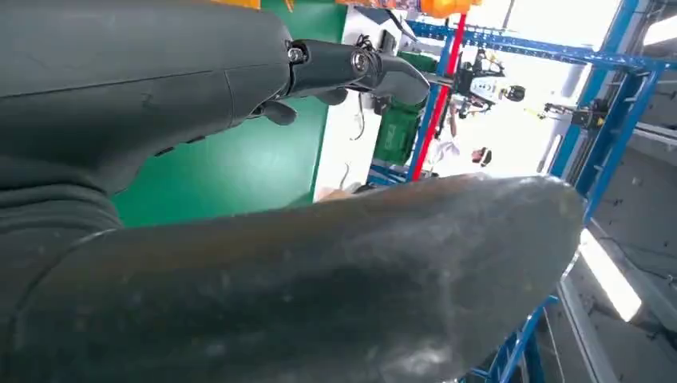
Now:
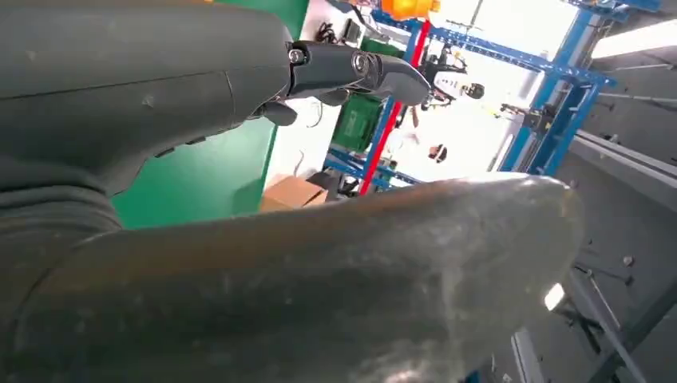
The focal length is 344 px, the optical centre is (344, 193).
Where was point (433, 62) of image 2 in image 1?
[468, 69]
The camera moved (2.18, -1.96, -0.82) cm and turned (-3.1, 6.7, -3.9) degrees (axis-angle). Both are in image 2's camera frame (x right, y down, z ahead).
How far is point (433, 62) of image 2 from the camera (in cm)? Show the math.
Same point in image 1: (468, 69)
Lens distortion: small
Without the rotation = (468, 69) rotated by (3.1, -6.7, 3.9) degrees = (435, 60)
Parallax in x = 435 - 433 = 2 px, too small to triangulate
Depth by eye ≈ 338.4 cm
